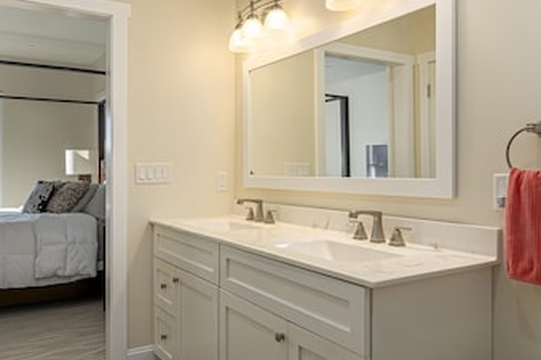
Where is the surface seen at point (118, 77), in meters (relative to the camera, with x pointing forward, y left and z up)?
(2.70, 0.82, 0.55)

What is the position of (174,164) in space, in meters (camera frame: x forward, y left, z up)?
(2.87, 0.56, 0.08)

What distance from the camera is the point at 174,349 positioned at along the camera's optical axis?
2.47m

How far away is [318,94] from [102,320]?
2429 mm

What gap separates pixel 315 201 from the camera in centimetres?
242

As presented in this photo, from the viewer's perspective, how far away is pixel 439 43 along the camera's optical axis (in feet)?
5.72

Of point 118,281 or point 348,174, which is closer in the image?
point 348,174

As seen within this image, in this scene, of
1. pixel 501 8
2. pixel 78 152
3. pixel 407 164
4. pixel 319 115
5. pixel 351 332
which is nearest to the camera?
pixel 351 332

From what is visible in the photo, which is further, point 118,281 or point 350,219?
point 118,281

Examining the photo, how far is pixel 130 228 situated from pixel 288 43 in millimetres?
1317

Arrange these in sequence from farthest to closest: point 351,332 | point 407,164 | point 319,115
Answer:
1. point 319,115
2. point 407,164
3. point 351,332

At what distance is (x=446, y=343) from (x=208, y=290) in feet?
3.47

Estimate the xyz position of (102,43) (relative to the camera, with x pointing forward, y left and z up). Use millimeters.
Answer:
(5674, 1902, 1540)

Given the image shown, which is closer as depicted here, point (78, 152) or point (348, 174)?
point (348, 174)

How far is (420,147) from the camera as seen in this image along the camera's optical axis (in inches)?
72.2

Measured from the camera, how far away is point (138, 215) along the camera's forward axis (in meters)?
2.76

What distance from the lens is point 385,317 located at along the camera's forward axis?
4.18ft

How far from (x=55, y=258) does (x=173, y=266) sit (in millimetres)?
1886

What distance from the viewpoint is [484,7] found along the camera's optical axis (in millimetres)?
1627

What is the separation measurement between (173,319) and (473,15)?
1913mm

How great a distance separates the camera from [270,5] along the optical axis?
2.71m

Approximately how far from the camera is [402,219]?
1.89 m

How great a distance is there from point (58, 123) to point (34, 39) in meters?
1.31
